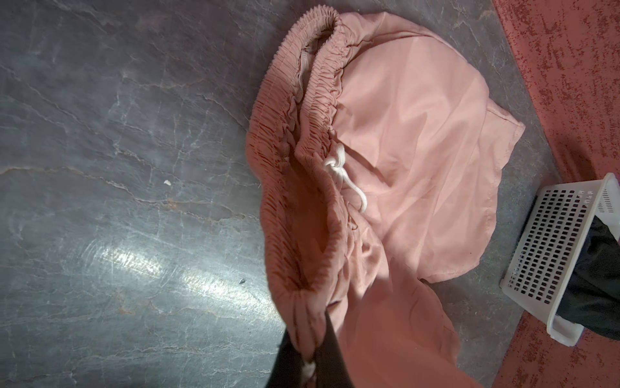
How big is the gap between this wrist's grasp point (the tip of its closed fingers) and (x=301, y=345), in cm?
2.4

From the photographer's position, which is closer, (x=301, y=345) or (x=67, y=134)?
(x=301, y=345)

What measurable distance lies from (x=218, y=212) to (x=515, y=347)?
3.200 ft

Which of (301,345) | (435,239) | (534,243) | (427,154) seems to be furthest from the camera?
(534,243)

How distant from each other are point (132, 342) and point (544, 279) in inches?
29.32

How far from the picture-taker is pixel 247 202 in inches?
9.45

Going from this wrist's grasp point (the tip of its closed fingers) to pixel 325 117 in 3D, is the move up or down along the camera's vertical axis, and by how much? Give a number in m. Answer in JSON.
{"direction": "up", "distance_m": 0.124}

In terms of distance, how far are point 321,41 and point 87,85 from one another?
20.4cm

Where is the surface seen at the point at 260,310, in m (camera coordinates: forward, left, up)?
(0.268, 0.058, -0.135)

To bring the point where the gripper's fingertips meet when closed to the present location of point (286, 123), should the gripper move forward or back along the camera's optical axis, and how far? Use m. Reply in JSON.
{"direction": "forward", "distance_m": 0.115}

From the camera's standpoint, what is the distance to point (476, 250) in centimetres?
44.1

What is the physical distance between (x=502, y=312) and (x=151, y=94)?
2.827 feet

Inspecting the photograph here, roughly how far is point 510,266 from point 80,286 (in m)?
0.800

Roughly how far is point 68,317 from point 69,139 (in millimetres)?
142

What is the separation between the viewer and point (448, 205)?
1.240 ft

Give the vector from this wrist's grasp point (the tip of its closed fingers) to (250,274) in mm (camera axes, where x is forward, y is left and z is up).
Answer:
(161, 66, -39)

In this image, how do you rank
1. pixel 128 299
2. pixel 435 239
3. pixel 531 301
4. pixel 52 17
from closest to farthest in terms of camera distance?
pixel 52 17 < pixel 128 299 < pixel 435 239 < pixel 531 301

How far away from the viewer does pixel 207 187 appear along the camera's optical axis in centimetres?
22.0

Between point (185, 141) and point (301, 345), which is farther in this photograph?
point (185, 141)

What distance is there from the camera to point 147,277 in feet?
0.686

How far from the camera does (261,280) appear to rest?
26.2cm

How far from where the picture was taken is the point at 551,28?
1.268 feet

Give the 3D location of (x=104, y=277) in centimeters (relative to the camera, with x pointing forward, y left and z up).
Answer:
(19.5, 18.2, -7.1)

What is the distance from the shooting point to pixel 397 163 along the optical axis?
297 millimetres

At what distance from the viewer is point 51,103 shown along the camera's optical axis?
0.164 meters

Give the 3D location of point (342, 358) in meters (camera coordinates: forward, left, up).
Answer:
(0.067, -0.011, -0.048)

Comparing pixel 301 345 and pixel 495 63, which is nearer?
pixel 301 345
